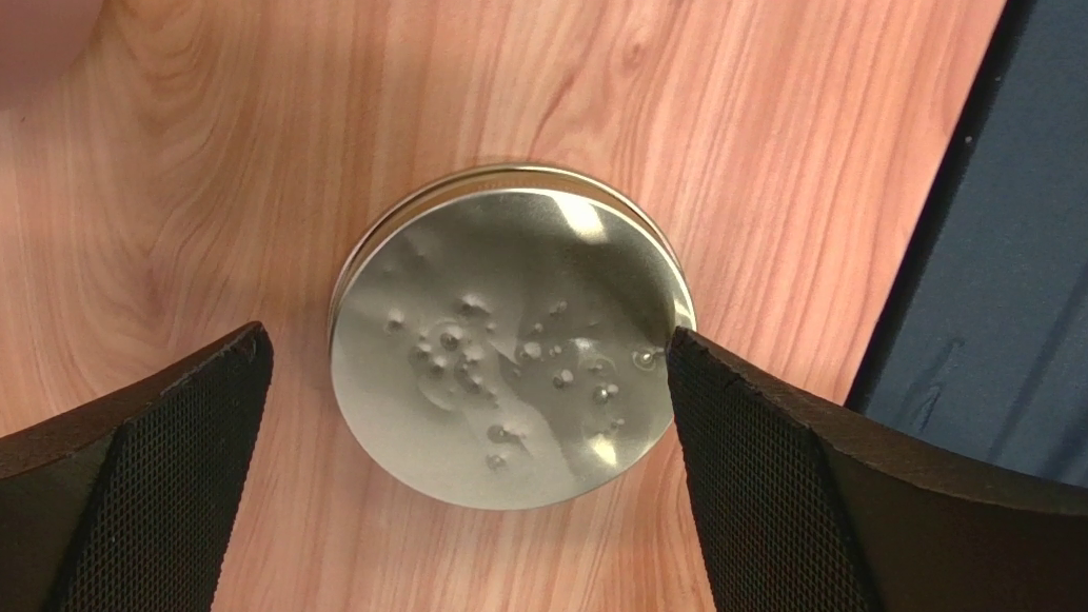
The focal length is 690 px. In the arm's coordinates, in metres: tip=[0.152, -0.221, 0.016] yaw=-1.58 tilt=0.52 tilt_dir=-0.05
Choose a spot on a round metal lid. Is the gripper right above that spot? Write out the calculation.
Round metal lid: pixel (512, 346)
Spot straight below the gripper: (467, 346)
Offset right in the picture ≈ 0.009 m
Offset up in the picture ≈ 0.000 m
Picture right, in the arm's axes = (cos(yaw), sin(yaw)) = (cos(-1.58), sin(-1.58)) = (-0.009, -1.000)
Picture up, in the arm's axes = (-sin(yaw), cos(yaw)) = (1.000, -0.009)
Move = offset right · picture right + offset up · picture up = 0.009 · (-0.009, -1.000) + 0.000 · (1.000, -0.009) = (0.000, -0.009) m
Goal = tip + move = (0.152, -0.221) + (0.000, -0.009) = (0.152, -0.230) m
Distance to move = √(0.000² + (-0.009)²) = 0.009 m
Lined up (within 0.02 m)? 0.009 < 0.02, so yes
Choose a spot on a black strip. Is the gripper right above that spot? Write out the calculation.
Black strip: pixel (1022, 222)
Spot straight below the gripper: (467, 346)
Offset right in the picture ≈ 0.128 m
Offset up in the picture ≈ 0.025 m
Picture right, in the arm's axes = (cos(yaw), sin(yaw)) = (cos(-1.58), sin(-1.58)) = (-0.009, -1.000)
Picture up, in the arm's axes = (-sin(yaw), cos(yaw)) = (1.000, -0.009)
Move = offset right · picture right + offset up · picture up = 0.128 · (-0.009, -1.000) + 0.025 · (1.000, -0.009) = (0.024, -0.128) m
Goal = tip + move = (0.152, -0.221) + (0.024, -0.128) = (0.176, -0.349) m
Distance to move = √(0.024² + (-0.128)²) = 0.130 m
Lined up (within 0.02 m)? 0.130 ≥ 0.02, so no
